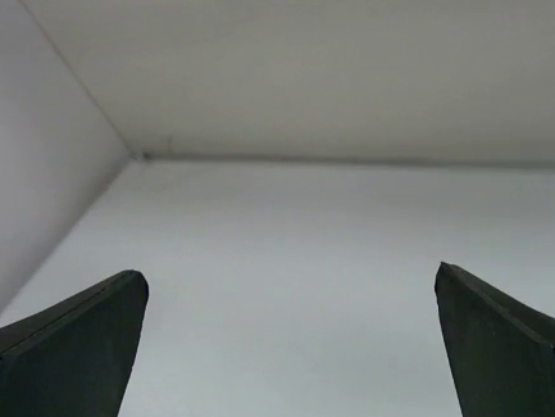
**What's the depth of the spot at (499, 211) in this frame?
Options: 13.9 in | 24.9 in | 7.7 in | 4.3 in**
24.9 in

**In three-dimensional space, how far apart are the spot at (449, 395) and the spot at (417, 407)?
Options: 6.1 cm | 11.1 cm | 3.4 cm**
3.4 cm

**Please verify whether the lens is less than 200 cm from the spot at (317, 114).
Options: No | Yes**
Yes

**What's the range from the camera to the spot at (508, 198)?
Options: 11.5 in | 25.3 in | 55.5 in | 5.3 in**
25.3 in

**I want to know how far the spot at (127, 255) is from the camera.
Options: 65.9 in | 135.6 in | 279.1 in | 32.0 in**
32.0 in

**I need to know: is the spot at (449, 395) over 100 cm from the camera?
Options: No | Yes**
No

